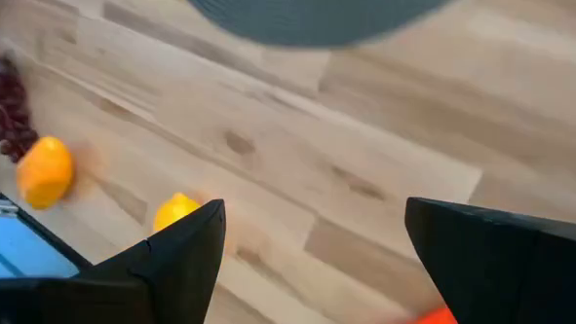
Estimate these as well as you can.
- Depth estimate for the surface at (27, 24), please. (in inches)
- 16.4 inches
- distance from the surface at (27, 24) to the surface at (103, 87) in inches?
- 6.4 inches
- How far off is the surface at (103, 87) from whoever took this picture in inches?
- 14.7 inches
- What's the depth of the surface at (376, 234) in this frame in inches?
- 10.6 inches
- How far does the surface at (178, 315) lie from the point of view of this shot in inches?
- 2.8 inches
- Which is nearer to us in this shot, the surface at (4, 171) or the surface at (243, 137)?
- The surface at (243, 137)
